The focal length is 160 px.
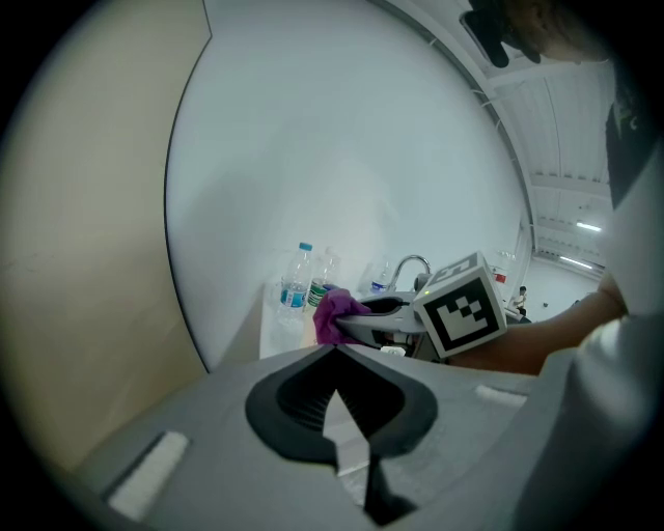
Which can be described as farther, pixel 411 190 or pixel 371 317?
pixel 411 190

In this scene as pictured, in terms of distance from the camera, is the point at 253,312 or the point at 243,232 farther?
the point at 253,312

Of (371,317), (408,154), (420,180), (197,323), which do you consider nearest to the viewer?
(371,317)

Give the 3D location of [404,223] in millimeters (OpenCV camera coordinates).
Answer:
(327, -194, 675)

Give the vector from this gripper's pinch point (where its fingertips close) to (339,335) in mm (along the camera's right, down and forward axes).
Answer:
(1, 45, 97)

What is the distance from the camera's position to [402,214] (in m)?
0.658

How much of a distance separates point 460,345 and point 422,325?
4.0cm

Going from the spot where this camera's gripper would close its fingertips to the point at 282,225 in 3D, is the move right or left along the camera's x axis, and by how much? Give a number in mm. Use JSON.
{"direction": "left", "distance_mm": 177}

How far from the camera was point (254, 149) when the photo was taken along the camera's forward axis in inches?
15.76

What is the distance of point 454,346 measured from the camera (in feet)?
0.358

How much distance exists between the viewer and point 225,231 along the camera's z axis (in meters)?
0.436

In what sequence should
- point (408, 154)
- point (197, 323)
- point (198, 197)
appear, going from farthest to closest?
point (408, 154) > point (197, 323) > point (198, 197)

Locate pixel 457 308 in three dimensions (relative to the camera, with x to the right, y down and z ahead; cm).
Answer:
(10.1, 3.5, 10.6)

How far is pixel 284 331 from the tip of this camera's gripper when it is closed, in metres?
0.299

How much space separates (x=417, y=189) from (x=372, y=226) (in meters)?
0.319

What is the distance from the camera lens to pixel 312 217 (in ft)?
1.739

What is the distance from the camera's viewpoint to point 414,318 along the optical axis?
148 millimetres

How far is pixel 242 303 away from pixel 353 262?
453 millimetres

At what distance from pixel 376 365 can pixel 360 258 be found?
22.76 inches

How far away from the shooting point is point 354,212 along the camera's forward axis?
577mm

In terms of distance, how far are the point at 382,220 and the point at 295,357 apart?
64.0 cm

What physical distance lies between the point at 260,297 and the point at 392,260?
1.900ft

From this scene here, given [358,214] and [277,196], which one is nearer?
[277,196]

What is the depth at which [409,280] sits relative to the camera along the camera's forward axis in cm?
75.7

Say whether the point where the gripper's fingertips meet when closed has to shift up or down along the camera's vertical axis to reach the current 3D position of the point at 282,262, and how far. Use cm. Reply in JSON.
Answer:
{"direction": "up", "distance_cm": 6.2}

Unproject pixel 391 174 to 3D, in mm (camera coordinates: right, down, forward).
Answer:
(248, -386, 589)

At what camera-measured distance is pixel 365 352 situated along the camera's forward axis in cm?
9.4
